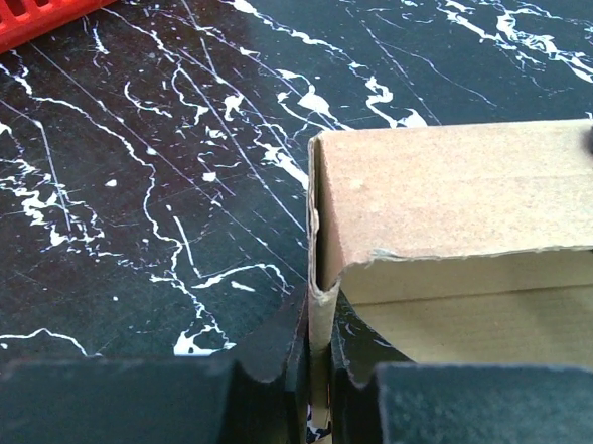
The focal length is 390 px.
Can you tell whether the box located at column 455, row 234 is farther from the camera or closer to it than the basket located at column 25, row 19?
A: closer
B: farther

A

I need the box located at column 455, row 234 at the basket located at column 25, row 19. Do I move it left or right in the picture?
A: right
B: left

B

In the wrist camera image, which vertical direction is the box located at column 455, row 234 from the basket located at column 25, row 19? Choose down or up.
A: down
B: up

A

